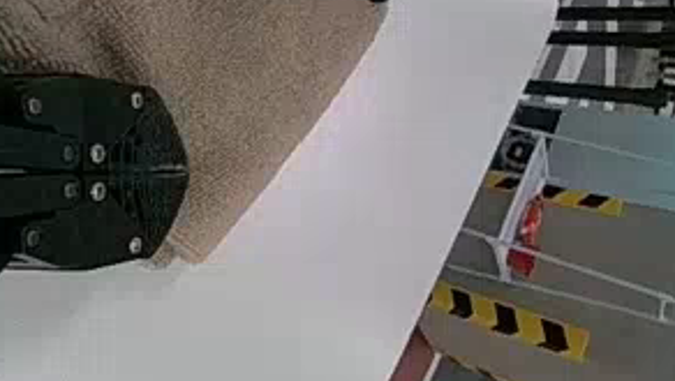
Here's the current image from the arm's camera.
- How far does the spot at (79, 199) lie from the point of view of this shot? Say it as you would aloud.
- Fifteen centimetres.
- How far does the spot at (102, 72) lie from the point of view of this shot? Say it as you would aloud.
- Seventeen centimetres.
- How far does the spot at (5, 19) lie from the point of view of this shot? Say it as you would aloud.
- Fifteen centimetres.
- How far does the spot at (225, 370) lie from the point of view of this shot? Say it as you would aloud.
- Twenty-eight centimetres.
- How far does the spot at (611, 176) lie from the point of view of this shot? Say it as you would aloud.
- Two hundred twenty-one centimetres.
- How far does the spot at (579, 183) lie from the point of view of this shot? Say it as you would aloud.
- Two hundred twenty-five centimetres.
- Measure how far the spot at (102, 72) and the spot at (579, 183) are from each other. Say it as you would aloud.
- Two hundred thirty-nine centimetres.
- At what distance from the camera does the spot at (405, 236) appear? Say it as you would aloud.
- Forty-two centimetres.
